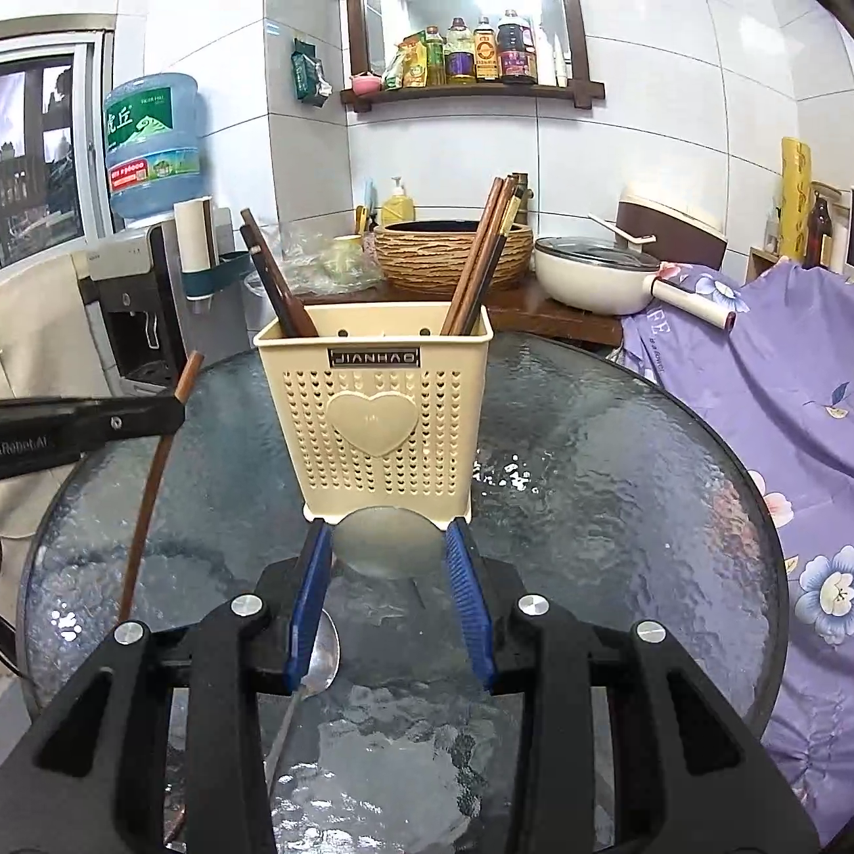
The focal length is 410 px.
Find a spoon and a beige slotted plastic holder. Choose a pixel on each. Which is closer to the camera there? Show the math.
Spoon: at (323, 665), depth ≈ 21.2 cm
Beige slotted plastic holder: at (389, 431), depth ≈ 25.8 cm
Depths: 21.2 < 25.8
Closer: spoon
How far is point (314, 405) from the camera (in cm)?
25.5
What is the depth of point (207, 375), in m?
0.590
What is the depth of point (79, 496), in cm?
35.3
